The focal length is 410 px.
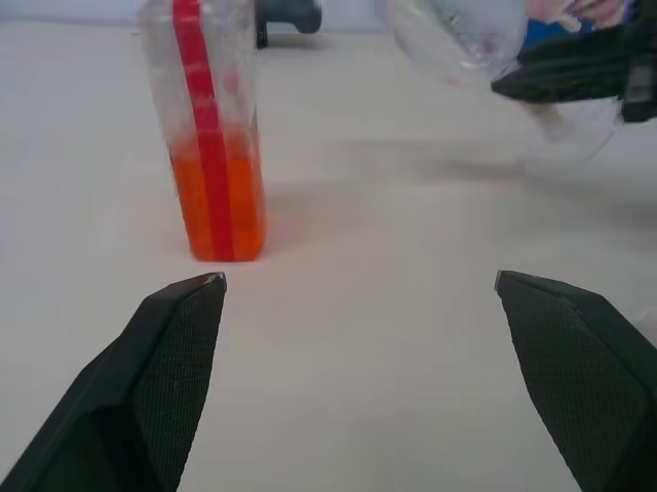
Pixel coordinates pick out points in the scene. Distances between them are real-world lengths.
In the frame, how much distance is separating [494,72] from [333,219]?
134 millimetres

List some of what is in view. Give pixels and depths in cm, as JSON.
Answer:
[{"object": "bottle", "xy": [209, 132], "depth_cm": 19.8}]

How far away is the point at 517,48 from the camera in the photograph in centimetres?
23.5

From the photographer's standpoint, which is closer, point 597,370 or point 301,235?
point 597,370

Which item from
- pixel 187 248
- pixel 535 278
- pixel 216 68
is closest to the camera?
pixel 535 278

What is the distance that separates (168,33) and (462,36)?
0.164 meters

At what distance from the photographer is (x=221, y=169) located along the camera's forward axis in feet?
0.683

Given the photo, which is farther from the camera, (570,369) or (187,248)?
(187,248)

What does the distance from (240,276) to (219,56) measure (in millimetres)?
109

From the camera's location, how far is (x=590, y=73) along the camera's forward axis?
8.79 inches

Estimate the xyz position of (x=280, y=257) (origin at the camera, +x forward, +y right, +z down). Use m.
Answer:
(0.234, -0.027, 0.005)

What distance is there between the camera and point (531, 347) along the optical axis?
8.6cm

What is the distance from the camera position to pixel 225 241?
22.6 cm

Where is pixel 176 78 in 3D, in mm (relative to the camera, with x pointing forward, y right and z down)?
(184, -70, -78)

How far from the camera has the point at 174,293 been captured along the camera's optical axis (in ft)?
0.261

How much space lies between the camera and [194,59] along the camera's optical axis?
0.590 ft

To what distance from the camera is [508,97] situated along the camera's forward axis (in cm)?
25.5
